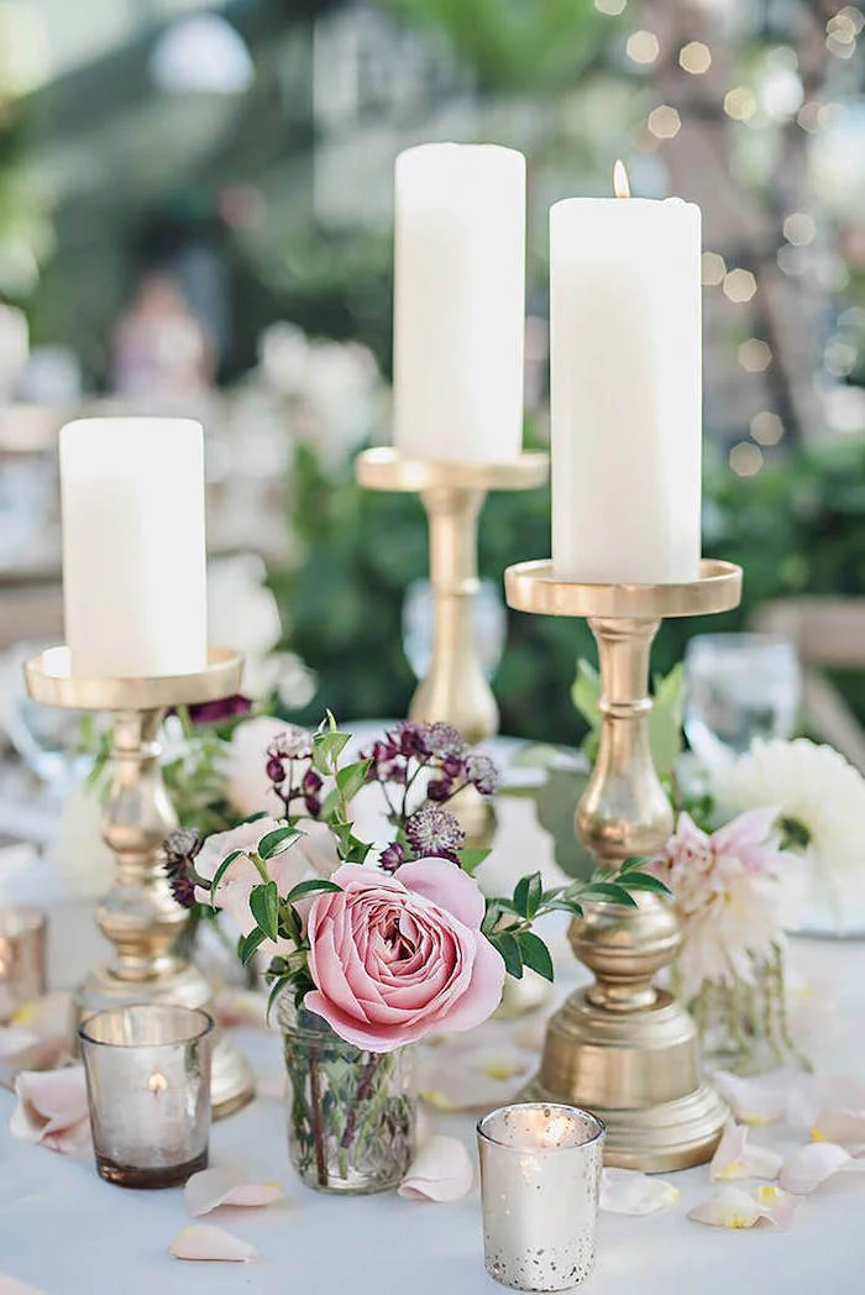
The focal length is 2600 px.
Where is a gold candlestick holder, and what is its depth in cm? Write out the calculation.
Position in the image: (614, 939)
Opposite edges: (619, 587), (634, 1167)
Apparent span = √((634 - 619)² + (1167 - 587)²) = 580 px
True span ≈ 27.4 cm
Distance from the camera = focal length · true span / apparent span = 2600 · 27.4 / 580 = 122.8 cm
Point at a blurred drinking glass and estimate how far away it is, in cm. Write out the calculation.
Position in the image: (738, 693)
Opposite edges: (697, 755), (777, 639)
Apparent span = √((777 - 697)² + (755 - 639)²) = 141 px
True span ≈ 9.0 cm
Distance from the camera = focal length · true span / apparent span = 2600 · 9.0 / 141 = 166.0 cm
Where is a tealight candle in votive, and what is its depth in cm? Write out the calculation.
Position in the image: (147, 1091)
Opposite edges: (145, 1003), (152, 1186)
Apparent span = √((152 - 145)² + (1186 - 1003)²) = 183 px
True span ≈ 8.3 cm
Distance from the camera = focal length · true span / apparent span = 2600 · 8.3 / 183 = 117.9 cm
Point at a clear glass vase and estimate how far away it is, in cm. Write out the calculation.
Position in the image: (346, 1107)
Opposite edges: (287, 996), (379, 1190)
Apparent span = √((379 - 287)² + (1190 - 996)²) = 215 px
True span ≈ 9.7 cm
Distance from the camera = focal length · true span / apparent span = 2600 · 9.7 / 215 = 117.3 cm
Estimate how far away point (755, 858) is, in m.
1.280
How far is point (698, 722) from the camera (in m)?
1.641
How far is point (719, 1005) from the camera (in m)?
1.363
